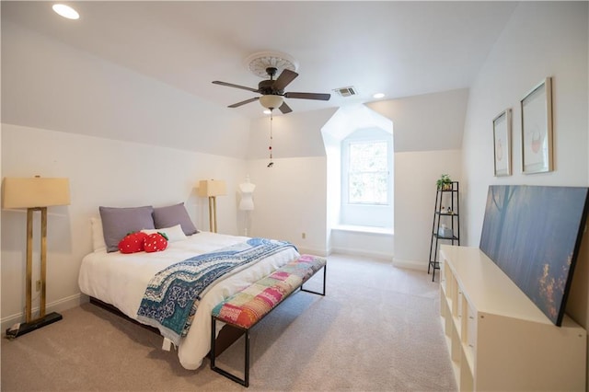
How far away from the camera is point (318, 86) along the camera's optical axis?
317cm

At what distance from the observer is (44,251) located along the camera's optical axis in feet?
7.96

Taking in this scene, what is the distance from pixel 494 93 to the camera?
92.2 inches

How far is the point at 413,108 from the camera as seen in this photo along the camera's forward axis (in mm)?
3688

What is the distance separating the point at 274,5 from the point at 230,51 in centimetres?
75

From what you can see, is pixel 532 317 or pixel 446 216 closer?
pixel 532 317

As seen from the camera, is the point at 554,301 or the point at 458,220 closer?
the point at 554,301

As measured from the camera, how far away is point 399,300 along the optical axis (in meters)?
2.98

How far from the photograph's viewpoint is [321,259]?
118 inches

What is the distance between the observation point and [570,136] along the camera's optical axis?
1289mm

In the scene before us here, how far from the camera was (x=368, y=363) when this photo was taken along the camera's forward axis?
1.92 metres

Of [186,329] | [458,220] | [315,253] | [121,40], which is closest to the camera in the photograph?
[186,329]

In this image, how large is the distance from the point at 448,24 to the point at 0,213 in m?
4.24

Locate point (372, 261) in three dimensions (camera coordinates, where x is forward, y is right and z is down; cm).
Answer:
(444, 139, 118)

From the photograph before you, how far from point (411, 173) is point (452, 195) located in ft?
2.21

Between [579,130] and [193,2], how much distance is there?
2.41 meters

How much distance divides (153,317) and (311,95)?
2.37 metres

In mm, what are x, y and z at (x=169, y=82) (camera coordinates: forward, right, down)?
(3082, -1552, -1414)

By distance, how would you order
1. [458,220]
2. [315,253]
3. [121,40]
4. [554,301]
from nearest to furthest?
[554,301] → [121,40] → [458,220] → [315,253]

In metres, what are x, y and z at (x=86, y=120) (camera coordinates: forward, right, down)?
(2.80, -2.36, -0.86)

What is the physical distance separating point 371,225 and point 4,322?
5.25 metres

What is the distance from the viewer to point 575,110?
125cm

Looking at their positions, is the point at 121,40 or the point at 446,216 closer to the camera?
the point at 121,40
